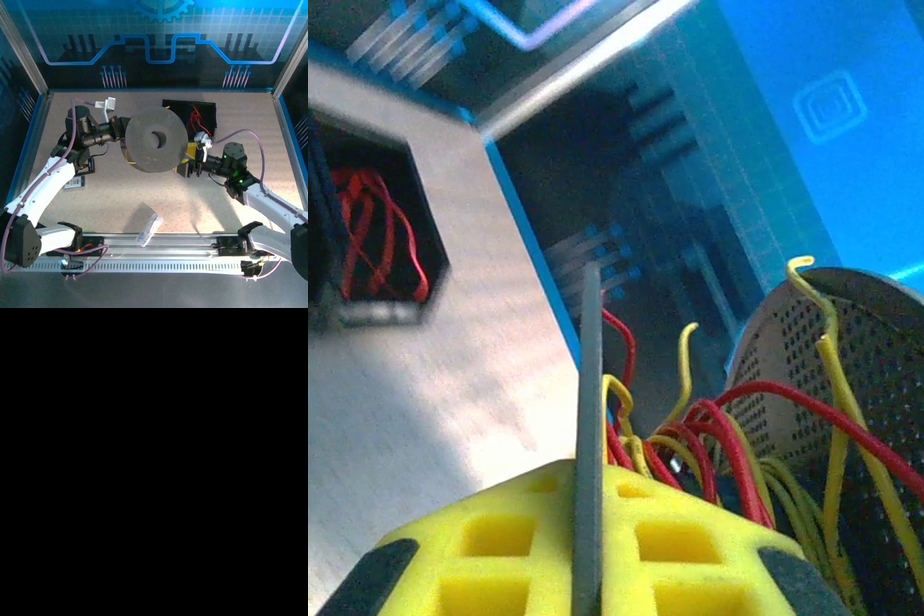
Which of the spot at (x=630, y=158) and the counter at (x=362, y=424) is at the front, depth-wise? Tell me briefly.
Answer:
The counter at (x=362, y=424).
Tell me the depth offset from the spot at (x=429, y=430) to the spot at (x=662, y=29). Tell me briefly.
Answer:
293 millimetres more distance.
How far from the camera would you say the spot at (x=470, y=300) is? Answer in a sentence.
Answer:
It's about 606 millimetres away.
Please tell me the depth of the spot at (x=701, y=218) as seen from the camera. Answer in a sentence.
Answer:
The spot at (x=701, y=218) sits about 769 millimetres away.
